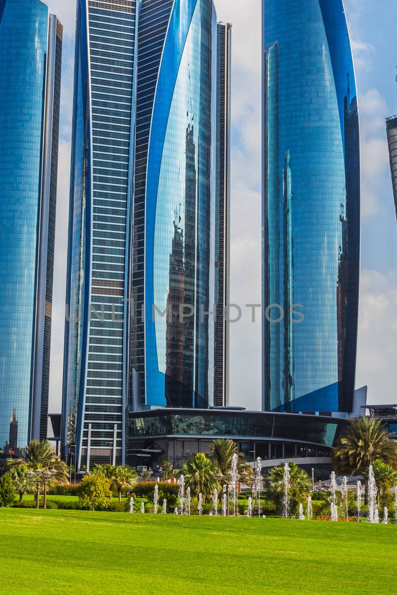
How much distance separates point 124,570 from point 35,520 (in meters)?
22.6

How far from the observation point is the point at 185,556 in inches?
1361

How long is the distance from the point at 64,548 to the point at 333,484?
4228 cm

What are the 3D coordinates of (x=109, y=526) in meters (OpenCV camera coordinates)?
(-5.51, 14.26, 48.41)

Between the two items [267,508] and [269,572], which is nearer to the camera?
[269,572]

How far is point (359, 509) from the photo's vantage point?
220 ft

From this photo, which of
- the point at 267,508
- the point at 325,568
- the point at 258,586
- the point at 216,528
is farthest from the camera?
the point at 267,508

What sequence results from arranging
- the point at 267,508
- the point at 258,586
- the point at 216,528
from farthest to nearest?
the point at 267,508 > the point at 216,528 > the point at 258,586

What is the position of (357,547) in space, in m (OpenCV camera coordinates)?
(8.13, 12.84, 40.11)

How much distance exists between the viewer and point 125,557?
111 feet

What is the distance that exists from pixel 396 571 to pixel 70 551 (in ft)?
46.7

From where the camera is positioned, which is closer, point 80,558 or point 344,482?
point 80,558

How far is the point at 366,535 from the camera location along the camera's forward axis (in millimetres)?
45723

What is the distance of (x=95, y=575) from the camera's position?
28.6 metres

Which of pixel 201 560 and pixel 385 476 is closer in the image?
pixel 201 560

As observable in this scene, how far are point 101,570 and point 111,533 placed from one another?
13.9 m

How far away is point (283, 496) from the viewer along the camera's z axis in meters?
67.9

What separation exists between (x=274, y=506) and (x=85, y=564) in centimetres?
4123

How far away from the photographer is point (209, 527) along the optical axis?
4919 cm

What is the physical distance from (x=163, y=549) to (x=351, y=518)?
32.1 meters

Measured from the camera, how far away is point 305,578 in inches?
1160

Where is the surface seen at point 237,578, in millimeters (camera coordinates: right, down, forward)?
(1451, 10438, 28890)

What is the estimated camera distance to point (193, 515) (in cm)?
5755
